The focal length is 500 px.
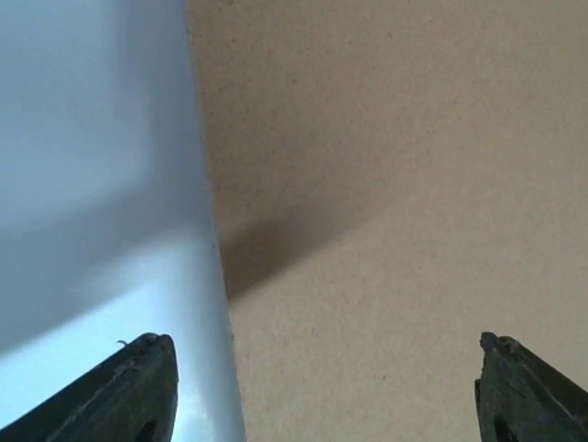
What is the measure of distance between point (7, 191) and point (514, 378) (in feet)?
0.325

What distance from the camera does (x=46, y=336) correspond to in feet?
0.357

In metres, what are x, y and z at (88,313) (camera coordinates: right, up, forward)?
(-0.044, -0.020, 0.110)

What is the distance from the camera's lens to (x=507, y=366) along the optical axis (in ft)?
0.275

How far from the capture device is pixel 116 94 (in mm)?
102

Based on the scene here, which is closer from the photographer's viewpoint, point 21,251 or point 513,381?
point 513,381

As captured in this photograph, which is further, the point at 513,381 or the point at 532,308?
the point at 532,308

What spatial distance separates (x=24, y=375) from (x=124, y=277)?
0.092 ft

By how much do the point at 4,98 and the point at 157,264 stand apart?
4.5 cm

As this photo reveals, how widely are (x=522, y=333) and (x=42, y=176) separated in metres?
0.174

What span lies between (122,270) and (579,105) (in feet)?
0.583

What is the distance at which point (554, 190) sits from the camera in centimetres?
18.8

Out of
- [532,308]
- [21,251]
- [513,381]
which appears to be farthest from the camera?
[532,308]

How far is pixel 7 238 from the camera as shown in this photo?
0.102 m

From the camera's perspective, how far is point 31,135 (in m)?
0.098

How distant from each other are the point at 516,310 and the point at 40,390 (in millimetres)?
158

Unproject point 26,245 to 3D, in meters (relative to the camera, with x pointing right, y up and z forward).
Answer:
(-0.054, -0.005, 0.103)

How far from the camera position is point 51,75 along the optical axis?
97 millimetres

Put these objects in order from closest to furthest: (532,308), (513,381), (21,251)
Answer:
(513,381) < (21,251) < (532,308)

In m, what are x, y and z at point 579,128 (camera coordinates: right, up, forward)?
(0.114, 0.037, 0.190)

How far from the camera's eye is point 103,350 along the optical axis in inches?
4.46

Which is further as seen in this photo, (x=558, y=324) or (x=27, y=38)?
(x=558, y=324)

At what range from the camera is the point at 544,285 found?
0.195m
